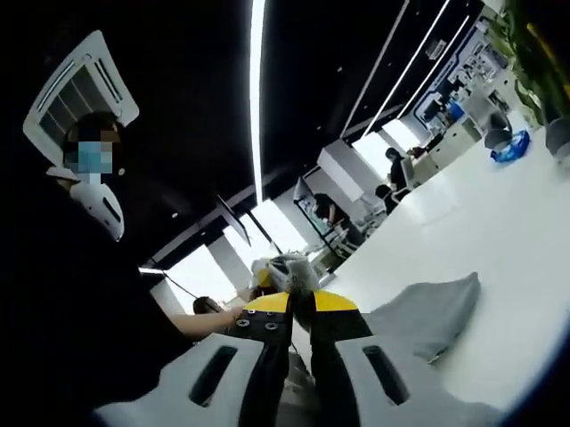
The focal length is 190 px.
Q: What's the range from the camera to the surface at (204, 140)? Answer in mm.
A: It's about 2238 millimeters away.
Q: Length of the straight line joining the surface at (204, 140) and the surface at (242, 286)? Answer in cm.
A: About 340.1 centimeters, straight-line.
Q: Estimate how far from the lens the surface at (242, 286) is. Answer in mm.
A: 4115 millimeters.
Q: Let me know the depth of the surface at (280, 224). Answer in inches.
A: Close to 191.2 inches.
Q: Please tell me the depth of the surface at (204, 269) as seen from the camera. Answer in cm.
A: Roughly 412.8 centimeters.
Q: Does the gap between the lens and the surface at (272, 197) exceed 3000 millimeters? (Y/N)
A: Y
